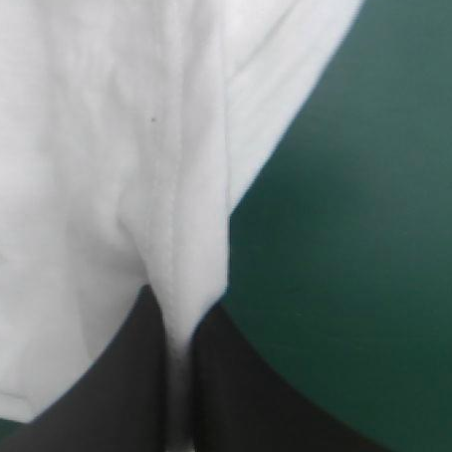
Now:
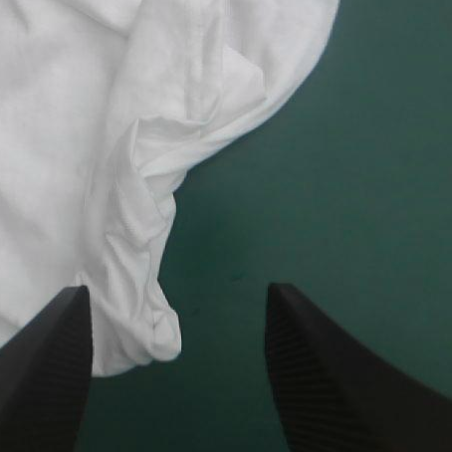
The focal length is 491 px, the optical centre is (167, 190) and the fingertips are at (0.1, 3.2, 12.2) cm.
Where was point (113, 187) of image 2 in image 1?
[90, 174]
